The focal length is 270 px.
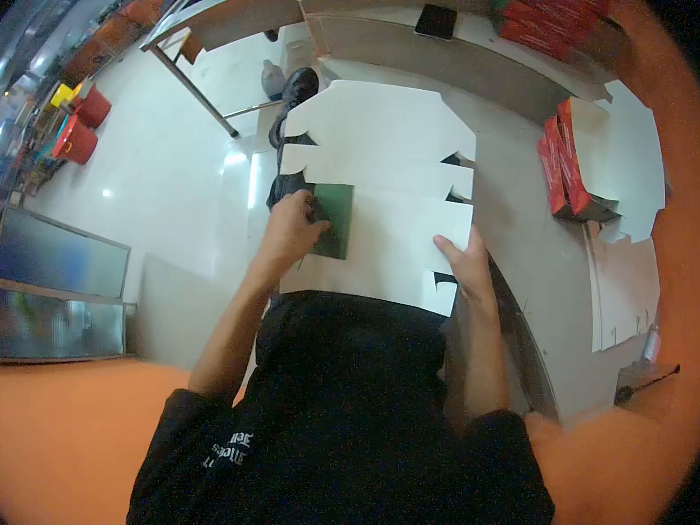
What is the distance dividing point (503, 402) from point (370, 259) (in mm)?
323

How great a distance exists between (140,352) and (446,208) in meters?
1.631

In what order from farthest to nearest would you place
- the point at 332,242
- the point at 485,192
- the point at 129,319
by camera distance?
the point at 129,319
the point at 485,192
the point at 332,242

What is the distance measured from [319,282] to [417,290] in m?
0.155

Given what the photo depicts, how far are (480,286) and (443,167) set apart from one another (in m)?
0.186

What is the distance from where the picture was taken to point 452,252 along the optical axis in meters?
0.347

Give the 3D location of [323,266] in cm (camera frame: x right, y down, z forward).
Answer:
(-4.2, 0.5, 42.0)

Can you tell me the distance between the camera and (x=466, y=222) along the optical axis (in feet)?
1.212

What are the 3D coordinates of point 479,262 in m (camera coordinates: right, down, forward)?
(0.178, -0.001, 0.337)

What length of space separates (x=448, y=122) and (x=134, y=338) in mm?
1718

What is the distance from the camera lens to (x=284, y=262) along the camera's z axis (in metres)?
0.302

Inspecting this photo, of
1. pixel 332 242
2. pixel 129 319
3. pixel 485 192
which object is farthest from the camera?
pixel 129 319

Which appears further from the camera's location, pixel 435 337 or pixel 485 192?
pixel 485 192

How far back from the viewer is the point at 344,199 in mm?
375

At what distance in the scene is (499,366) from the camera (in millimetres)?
338

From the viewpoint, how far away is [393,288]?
1.361 ft

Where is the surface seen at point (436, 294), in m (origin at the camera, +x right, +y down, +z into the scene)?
(0.132, 0.048, 0.391)

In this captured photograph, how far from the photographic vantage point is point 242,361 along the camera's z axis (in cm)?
31.5

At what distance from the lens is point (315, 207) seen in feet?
1.284

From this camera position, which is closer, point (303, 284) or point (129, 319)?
point (303, 284)

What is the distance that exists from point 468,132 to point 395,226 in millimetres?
198

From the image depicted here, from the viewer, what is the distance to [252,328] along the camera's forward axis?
0.313 m
